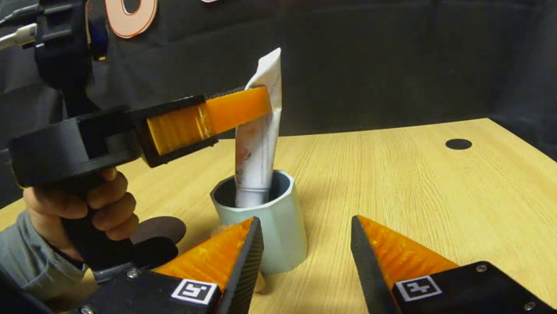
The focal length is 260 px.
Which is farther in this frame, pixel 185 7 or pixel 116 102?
pixel 116 102

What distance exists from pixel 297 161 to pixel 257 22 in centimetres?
32.7

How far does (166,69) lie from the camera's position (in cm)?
58.6

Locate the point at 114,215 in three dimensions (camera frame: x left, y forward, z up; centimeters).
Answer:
(12.6, 16.0, -5.8)

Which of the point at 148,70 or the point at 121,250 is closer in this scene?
the point at 121,250

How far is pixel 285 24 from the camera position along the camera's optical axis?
1.413 feet

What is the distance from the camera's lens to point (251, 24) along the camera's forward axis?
1.473 feet

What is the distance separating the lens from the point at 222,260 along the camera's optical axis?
0.110 metres

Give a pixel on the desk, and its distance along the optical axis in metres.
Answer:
(440,192), 0.274 metres

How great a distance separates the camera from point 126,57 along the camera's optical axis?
59.8 cm

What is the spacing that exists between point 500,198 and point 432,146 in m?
0.197

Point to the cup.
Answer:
(263, 213)

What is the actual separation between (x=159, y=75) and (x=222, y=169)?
36.3cm

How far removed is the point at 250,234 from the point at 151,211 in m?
0.311

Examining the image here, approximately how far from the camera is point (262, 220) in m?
0.188

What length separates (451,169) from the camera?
1.020ft

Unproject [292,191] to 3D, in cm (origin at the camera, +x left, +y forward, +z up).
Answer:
(-1.1, 20.3, -3.2)

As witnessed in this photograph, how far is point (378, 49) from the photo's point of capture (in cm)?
41.2

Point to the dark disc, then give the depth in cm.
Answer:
[157, 231], 31.8 cm

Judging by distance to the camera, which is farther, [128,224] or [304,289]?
[304,289]
